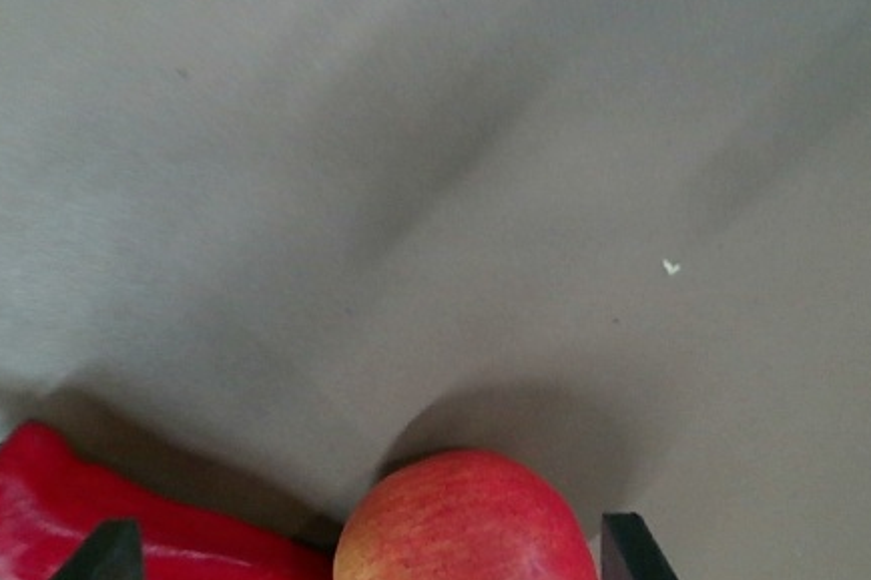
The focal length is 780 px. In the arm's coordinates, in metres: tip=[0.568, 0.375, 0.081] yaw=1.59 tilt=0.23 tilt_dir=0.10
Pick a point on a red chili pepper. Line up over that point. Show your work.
Red chili pepper: pixel (201, 568)
Going straight down, the gripper lands at: (380, 352)
Error right in the image ≈ -0.055 m
Error up in the image ≈ -0.058 m
Image right, in the arm's axes = (cos(yaw), sin(yaw)) = (cos(1.59), sin(1.59)) = (-0.019, 1.000)
Image up, in the arm's axes = (-sin(yaw), cos(yaw)) = (-1.000, -0.019)
Move = error right × image right + error up × image up = -0.055 × (-0.019, 1.000) + (-0.058) × (-1.000, -0.019) = (0.059, -0.054) m
New position = tip + move = (0.568, 0.375) + (0.059, -0.054) = (0.627, 0.321) m
Distance to move = √(0.059² + (-0.054)²) = 0.080 m
Lined up already (within 0.02 m)? 0.080 ≥ 0.02, so no
